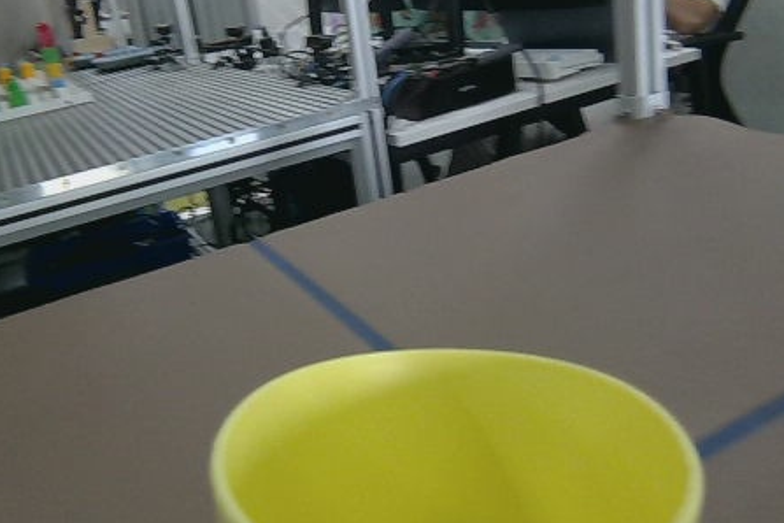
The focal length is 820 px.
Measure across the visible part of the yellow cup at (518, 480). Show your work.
Actual span ≈ 7.3 cm
Edges: (213, 480), (702, 480)
Span in pixels = 702 - 213 = 489 px
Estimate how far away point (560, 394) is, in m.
0.152
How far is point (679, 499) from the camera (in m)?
0.125
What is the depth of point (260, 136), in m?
1.213
